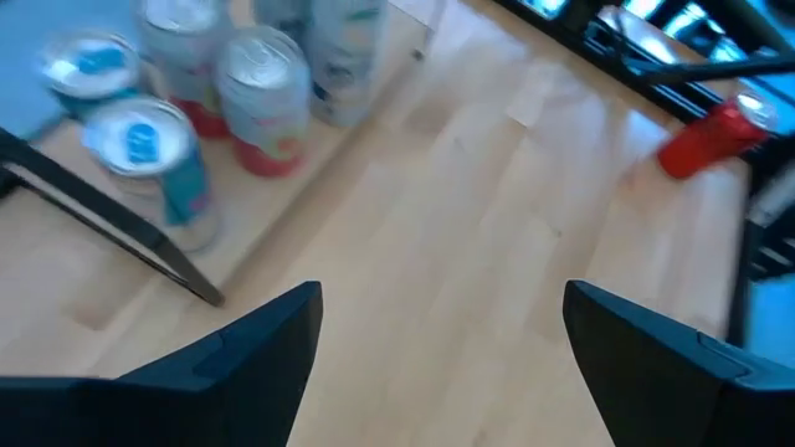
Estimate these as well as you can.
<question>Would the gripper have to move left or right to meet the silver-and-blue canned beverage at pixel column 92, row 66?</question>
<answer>I'd say left.</answer>
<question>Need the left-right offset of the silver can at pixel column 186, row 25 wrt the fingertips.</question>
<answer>About 156 millimetres left.</answer>
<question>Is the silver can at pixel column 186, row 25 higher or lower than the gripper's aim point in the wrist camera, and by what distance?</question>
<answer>Jog 92 millimetres up.</answer>
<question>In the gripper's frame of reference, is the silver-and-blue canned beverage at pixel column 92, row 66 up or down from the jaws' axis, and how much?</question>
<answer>Go 64 millimetres up.</answer>
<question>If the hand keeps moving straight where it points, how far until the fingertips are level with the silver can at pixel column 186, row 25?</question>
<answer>203 millimetres ahead.</answer>
